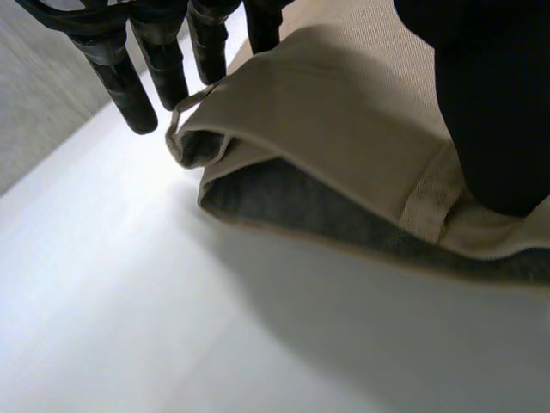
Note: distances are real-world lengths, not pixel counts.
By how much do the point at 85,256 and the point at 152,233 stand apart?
6.3cm

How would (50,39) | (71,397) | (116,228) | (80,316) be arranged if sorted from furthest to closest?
(50,39) > (116,228) > (80,316) > (71,397)

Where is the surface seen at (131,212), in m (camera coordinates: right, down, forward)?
(-0.106, 0.003, 0.247)

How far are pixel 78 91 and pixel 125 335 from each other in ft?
1.677

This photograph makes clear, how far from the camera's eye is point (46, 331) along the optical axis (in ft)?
0.659

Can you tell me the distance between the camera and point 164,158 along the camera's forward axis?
0.280m

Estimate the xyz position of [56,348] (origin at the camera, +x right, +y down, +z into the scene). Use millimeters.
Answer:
(-123, 78, 187)

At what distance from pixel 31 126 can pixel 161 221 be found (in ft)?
1.461

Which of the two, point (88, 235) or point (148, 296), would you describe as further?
point (88, 235)

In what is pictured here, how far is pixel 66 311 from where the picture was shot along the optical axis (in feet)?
0.673

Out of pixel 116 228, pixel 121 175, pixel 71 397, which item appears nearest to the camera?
pixel 71 397

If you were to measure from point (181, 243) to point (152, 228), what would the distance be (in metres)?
0.034

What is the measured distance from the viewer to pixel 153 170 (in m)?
0.274

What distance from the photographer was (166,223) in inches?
8.48

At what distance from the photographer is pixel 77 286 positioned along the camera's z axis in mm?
218

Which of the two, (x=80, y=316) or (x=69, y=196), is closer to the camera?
(x=80, y=316)

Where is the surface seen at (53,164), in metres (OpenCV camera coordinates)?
(-0.313, -0.063, 0.471)

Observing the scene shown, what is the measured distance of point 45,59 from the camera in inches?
19.77

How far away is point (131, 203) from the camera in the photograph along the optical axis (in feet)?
0.844

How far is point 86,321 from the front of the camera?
189mm

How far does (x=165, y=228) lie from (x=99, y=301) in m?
0.056

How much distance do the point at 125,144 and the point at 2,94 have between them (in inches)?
11.16

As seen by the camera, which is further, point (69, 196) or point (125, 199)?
point (69, 196)
